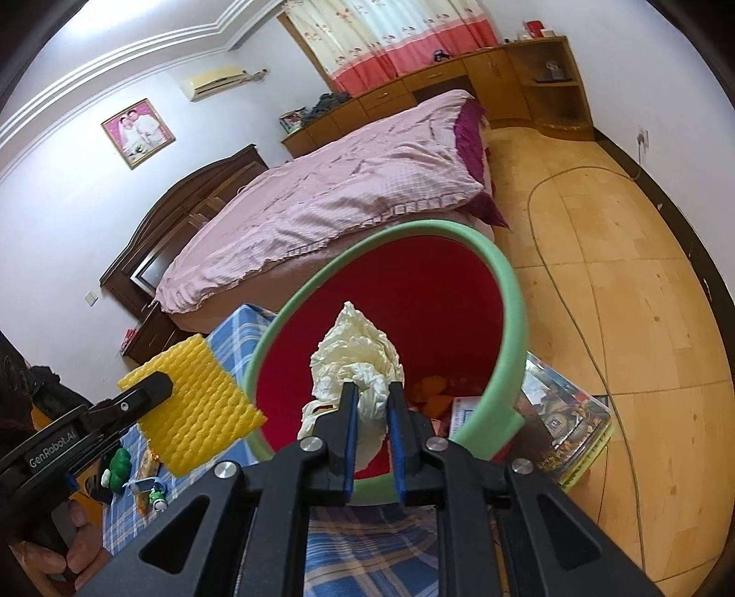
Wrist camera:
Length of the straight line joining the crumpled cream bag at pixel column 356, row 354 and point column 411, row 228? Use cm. About 16.0cm apart.
